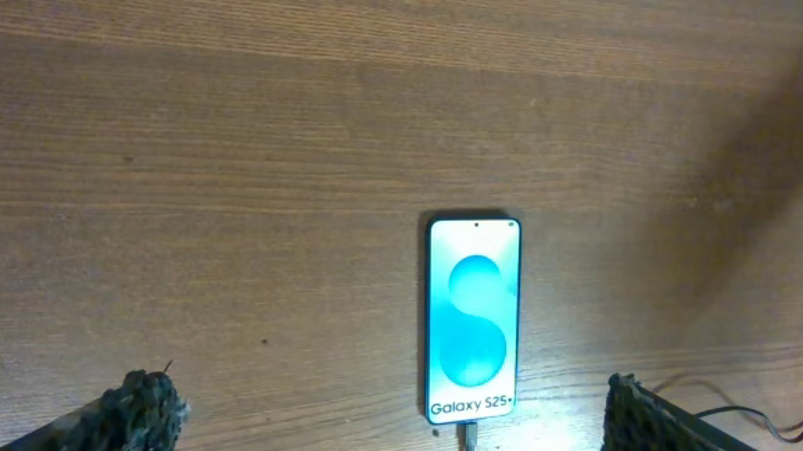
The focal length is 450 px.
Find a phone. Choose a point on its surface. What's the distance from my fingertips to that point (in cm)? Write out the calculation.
Where the fingertips would meet: at (395, 402), depth ≈ 9.5 cm
Phone: at (475, 246), depth ≈ 33.7 cm
Ahead = object depth - fingertip depth = 33.7 - 9.5 = 24.2 cm
Right of the fingertips ≈ 5.7 cm
Down from the fingertips ≈ -3.1 cm
Straight-line distance = √(ahead² + right² + down²) = √(24.2² + 5.7² + (-3.1)²) = 25.1 cm
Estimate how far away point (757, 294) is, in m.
0.437
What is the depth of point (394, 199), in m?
0.326
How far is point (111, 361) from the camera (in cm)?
28.4
